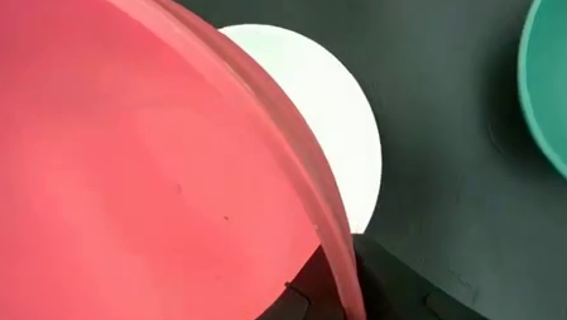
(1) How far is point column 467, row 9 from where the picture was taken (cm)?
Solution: Approx. 25.7 cm
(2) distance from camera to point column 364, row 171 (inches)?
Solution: Approx. 8.4 in
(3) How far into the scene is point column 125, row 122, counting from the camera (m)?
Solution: Approx. 0.131 m
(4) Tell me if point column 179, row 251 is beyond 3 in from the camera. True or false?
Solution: True
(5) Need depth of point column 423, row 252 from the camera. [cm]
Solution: Approx. 27.1 cm
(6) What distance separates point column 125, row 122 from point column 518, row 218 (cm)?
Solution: Approx. 23.9 cm
